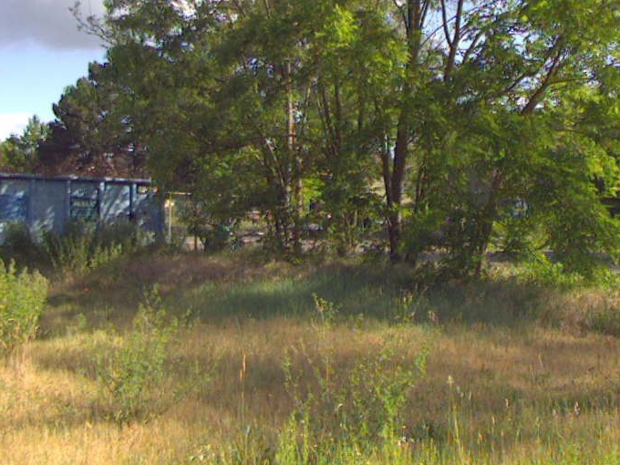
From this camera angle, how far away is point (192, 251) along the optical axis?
16437 mm

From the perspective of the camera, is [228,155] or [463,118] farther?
[228,155]

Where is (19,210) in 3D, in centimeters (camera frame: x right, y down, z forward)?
(-581, -43, 1766)

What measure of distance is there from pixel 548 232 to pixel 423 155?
2.12 metres

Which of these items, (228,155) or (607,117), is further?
(228,155)

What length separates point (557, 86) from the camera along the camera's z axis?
45.6ft

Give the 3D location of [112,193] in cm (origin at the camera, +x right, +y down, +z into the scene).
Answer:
(-421, -80, 1890)

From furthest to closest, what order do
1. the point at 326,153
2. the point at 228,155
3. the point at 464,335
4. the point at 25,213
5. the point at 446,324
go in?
the point at 25,213 → the point at 228,155 → the point at 326,153 → the point at 446,324 → the point at 464,335

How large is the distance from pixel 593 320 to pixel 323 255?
4.47 m

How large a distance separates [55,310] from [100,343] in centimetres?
202

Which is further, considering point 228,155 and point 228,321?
point 228,155

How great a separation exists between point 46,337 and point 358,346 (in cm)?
307

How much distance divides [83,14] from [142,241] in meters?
5.84

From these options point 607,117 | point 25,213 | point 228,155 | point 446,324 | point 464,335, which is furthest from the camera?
point 25,213

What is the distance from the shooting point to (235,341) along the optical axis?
8792 mm

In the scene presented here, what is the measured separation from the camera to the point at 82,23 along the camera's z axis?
19.1 m

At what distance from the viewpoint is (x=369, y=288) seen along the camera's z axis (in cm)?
1182

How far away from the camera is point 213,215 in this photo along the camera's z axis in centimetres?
1809

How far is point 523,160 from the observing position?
1106cm

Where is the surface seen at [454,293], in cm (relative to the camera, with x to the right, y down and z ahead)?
(186, 75, 1176)

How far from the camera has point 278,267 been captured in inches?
521

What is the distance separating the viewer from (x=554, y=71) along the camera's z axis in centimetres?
1220

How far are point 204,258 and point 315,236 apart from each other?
6.20ft
